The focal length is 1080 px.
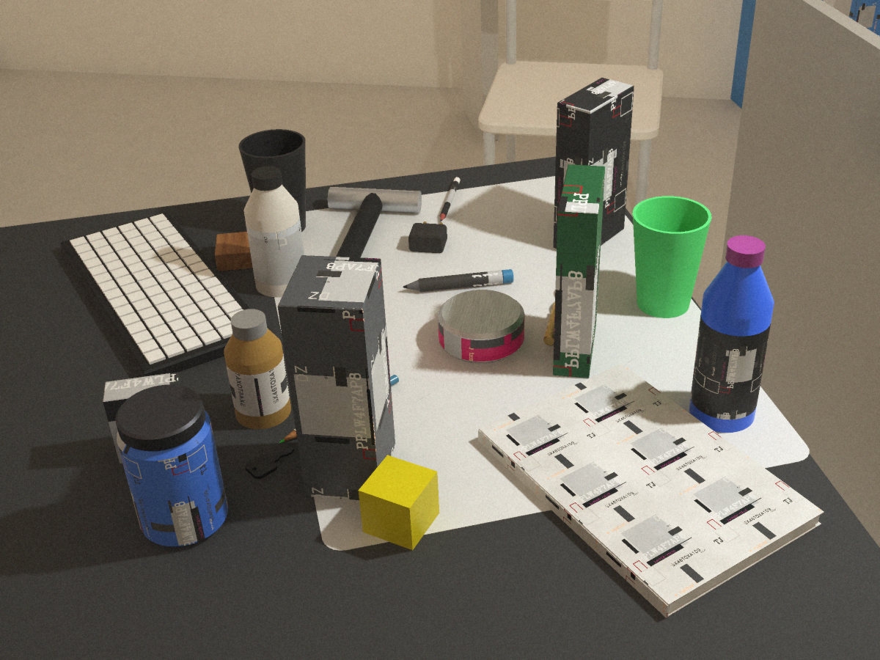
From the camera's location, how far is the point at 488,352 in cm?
102.7

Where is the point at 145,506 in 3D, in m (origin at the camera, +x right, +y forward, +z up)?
(-0.227, 0.827, -0.136)

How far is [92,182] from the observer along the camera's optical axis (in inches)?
136.20

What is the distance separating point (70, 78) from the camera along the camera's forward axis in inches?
165.72

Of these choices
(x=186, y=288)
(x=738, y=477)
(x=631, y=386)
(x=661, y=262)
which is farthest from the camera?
(x=186, y=288)

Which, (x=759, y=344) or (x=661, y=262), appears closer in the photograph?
(x=759, y=344)

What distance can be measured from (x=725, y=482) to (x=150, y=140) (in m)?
3.19

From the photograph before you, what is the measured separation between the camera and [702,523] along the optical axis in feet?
2.74

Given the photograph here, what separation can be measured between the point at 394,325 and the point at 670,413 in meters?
0.30

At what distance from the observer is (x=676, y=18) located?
3.69 metres

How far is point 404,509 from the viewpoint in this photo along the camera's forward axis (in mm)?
819

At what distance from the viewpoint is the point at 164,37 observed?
4105mm

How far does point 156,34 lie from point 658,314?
3.47 metres

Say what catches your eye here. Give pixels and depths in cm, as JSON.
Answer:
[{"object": "can", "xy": [481, 325], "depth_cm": 102.9}, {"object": "box", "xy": [578, 269], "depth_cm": 94.7}]

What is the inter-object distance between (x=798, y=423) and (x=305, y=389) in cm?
81.9

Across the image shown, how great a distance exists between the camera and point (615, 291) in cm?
113.4

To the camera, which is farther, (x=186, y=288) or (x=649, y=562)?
(x=186, y=288)

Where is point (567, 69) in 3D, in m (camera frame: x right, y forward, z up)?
(0.341, 2.883, 0.699)
